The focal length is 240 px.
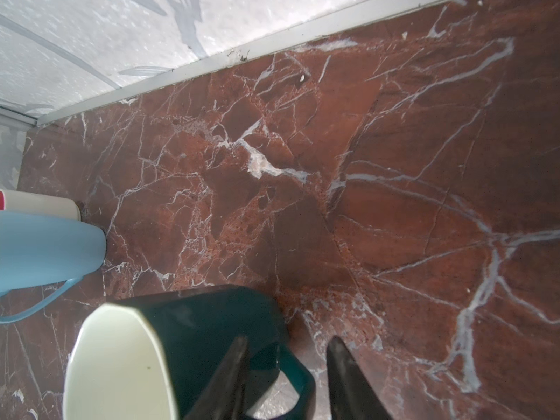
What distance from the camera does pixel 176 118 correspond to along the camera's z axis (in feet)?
0.952

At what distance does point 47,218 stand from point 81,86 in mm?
263

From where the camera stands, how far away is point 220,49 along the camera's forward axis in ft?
0.946

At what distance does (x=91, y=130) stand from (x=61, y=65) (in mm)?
92

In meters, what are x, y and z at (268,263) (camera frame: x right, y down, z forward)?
(-0.010, 0.043, 0.203)

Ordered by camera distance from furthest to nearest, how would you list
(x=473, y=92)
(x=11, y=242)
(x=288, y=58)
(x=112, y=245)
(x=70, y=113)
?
(x=70, y=113)
(x=112, y=245)
(x=11, y=242)
(x=288, y=58)
(x=473, y=92)

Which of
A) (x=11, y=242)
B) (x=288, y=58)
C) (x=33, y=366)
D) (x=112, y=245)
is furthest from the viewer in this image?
(x=33, y=366)

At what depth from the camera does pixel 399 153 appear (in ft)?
0.529

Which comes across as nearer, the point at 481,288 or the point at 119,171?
the point at 481,288

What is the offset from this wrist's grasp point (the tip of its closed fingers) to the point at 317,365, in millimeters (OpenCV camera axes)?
(26, 56, 78)

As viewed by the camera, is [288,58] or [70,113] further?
[70,113]

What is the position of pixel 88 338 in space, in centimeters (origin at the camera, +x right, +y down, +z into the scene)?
(-9.9, 6.2, 12.5)

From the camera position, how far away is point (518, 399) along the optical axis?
11.9 centimetres

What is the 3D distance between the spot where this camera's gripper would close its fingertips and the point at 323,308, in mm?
89

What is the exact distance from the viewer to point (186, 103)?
284 millimetres

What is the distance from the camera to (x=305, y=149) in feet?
0.649

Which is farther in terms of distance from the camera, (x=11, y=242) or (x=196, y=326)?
(x=11, y=242)

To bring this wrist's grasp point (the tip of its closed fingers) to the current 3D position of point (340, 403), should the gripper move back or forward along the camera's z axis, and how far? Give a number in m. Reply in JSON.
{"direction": "back", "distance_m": 0.017}

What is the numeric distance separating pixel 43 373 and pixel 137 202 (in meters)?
0.330

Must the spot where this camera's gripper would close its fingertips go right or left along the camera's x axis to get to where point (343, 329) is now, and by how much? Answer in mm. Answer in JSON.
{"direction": "right", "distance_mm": 44}

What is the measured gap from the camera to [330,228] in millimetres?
179

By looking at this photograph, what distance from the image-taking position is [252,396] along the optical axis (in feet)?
0.414

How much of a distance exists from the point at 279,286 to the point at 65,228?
28.3 cm

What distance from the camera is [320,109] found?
0.641ft

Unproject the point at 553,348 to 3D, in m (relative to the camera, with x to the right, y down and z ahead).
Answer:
(0.138, 0.065, 0.115)

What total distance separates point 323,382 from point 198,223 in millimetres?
176

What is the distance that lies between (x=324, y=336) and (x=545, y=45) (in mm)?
213
